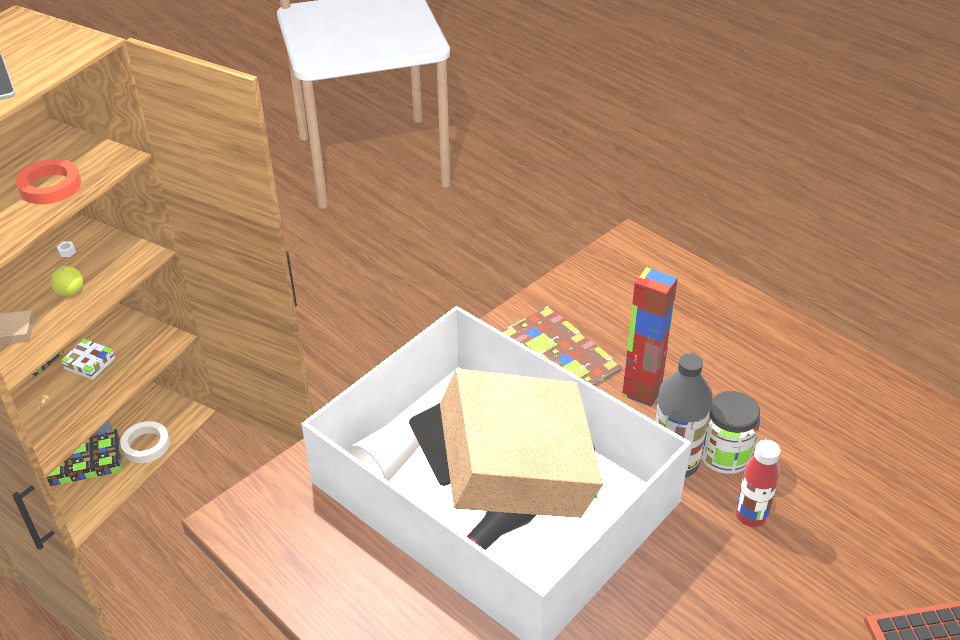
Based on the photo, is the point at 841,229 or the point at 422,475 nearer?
the point at 422,475

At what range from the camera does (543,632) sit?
129.6 cm

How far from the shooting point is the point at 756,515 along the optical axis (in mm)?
1438

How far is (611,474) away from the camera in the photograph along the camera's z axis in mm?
1519

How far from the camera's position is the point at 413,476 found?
1.520 metres

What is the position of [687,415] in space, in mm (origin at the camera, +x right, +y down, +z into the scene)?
(267, 123, 1430)

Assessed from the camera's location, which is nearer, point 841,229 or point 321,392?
point 321,392

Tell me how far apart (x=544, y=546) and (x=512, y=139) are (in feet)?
7.622

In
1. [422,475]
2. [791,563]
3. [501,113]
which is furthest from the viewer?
[501,113]

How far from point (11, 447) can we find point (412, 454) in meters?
0.696

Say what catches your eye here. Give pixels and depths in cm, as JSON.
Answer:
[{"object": "cup", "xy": [387, 448], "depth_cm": 147.6}, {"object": "bottle", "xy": [686, 406], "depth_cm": 142.4}]

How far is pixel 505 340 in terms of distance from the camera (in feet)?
5.100

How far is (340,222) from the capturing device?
3270mm

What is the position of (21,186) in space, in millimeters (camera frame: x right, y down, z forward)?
(-862, -251, 2088)

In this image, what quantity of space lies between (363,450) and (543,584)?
0.311 meters

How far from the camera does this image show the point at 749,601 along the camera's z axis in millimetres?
1373

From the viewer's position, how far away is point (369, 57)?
3064 millimetres

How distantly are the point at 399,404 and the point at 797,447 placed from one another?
0.565 metres
